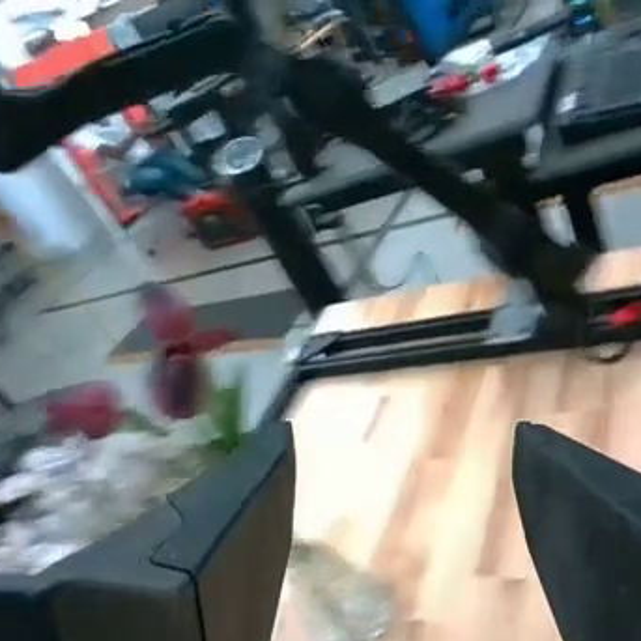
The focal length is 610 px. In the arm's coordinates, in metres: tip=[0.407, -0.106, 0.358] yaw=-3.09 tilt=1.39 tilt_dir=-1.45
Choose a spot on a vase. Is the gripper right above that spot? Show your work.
Vase: at (342, 598)
Where the gripper would land: below the picture
Error right in the picture ≈ -0.153 m
Error up in the picture ≈ 0.225 m
Picture right, in the arm's axes = (cos(yaw), sin(yaw)) = (cos(-3.09), sin(-3.09)) = (-0.999, -0.052)
Picture up, in the arm's axes = (-sin(yaw), cos(yaw)) = (0.052, -0.999)
Move = error right × picture right + error up × picture up = -0.153 × (-0.999, -0.052) + 0.225 × (0.052, -0.999) = (0.165, -0.217) m
New position = tip + move = (0.407, -0.106) + (0.165, -0.217) = (0.572, -0.323) m
Length of the move = √(0.165² + (-0.217)²) = 0.273 m
Lined up (within 0.02 m)? 0.273 ≥ 0.02, so no
